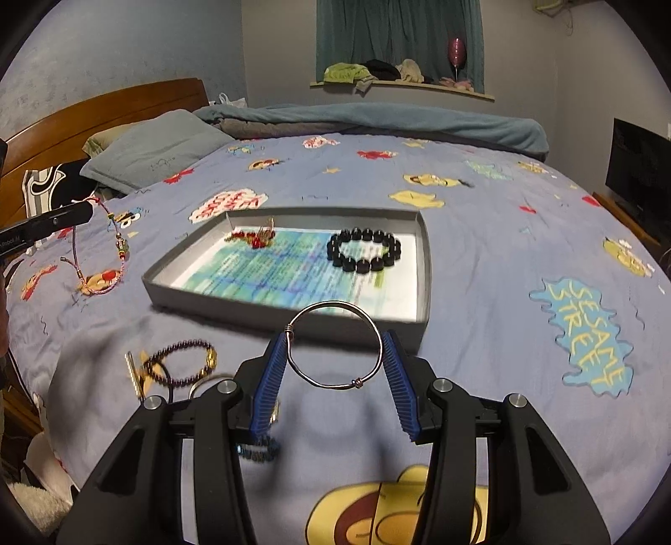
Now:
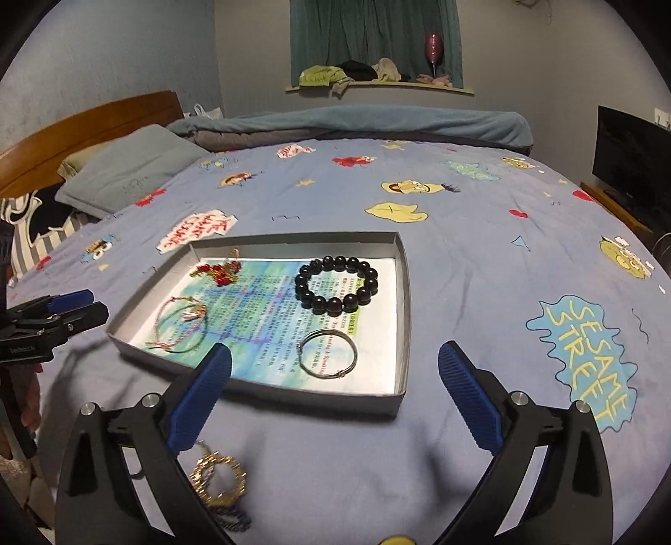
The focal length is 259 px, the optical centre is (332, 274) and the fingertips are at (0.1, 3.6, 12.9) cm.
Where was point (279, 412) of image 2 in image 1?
[312, 346]
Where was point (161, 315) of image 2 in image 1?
[196, 270]
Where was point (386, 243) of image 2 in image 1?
[408, 220]
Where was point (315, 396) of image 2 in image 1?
[350, 323]
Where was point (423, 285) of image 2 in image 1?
[440, 255]
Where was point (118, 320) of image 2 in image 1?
[153, 271]
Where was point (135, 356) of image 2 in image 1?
[171, 300]
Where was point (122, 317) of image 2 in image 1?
[157, 270]
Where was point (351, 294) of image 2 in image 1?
[377, 257]
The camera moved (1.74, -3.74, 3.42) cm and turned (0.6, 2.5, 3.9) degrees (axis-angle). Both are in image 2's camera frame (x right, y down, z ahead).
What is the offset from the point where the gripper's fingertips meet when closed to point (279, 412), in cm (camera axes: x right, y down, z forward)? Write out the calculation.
Match in image 1: (312, 346)
Lens distortion: too large to triangulate
Estimated depth: about 16.0 cm
Right of the camera: about -3.7 cm
Down from the camera: about 9.7 cm
From the fingertips = (right, down, depth) - fingertips = (-3.7, 9.7, 16.0) - (0.1, 3.6, 12.9) = (-3.8, 6.1, 3.1) cm
Between the fingers? no
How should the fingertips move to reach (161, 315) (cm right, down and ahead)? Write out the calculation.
Match in image 1: (196, 270)
Lens distortion: too large to triangulate
Estimated depth: about 25.7 cm
Right of the camera: about -20.4 cm
Down from the camera: about 4.9 cm
From the fingertips = (right, down, depth) - fingertips = (-20.4, 4.9, 25.7) - (0.1, 3.6, 12.9) = (-20.5, 1.3, 12.8) cm
Between the fingers? no
